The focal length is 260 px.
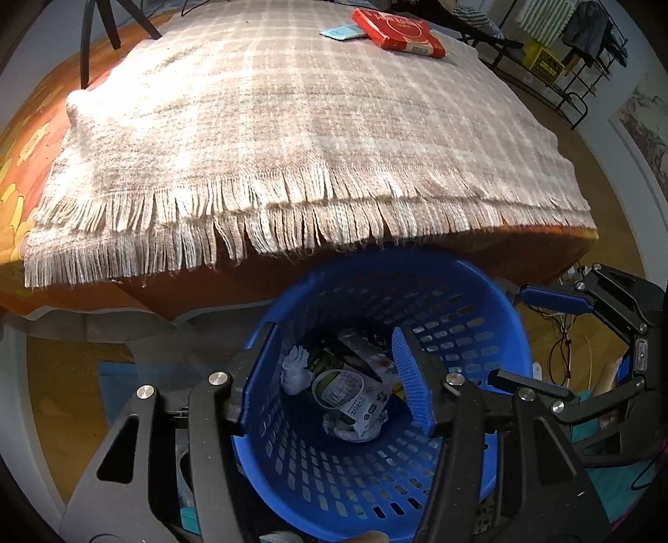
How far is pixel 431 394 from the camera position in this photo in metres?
0.069

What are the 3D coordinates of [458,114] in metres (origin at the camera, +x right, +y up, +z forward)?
(0.117, 0.142, 0.193)

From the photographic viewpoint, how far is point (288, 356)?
308 millimetres

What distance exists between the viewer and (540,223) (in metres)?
0.174

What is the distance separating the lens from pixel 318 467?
212mm

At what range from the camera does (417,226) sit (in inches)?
5.33

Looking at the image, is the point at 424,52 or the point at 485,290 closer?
the point at 485,290

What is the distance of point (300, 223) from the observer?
0.118 meters

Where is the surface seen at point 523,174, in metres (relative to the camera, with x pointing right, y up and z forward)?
(0.185, 0.088, 0.192)

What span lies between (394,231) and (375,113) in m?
0.098

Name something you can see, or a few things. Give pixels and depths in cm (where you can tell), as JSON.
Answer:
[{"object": "red box", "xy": [397, 33]}, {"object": "blue perforated basket", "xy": [493, 317], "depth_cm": 19.8}, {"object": "tripod", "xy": [107, 25]}, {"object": "fringed plaid blanket", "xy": [292, 125], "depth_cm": 14.1}, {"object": "small blue packet", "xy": [340, 31]}]

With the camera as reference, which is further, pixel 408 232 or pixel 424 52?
pixel 424 52

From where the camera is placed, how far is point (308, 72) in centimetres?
16.8

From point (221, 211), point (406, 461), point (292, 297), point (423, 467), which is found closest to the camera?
point (221, 211)

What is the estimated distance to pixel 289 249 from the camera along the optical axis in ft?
0.378

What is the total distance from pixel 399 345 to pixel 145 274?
0.129 m

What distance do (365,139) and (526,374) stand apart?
0.766ft

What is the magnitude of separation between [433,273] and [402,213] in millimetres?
86
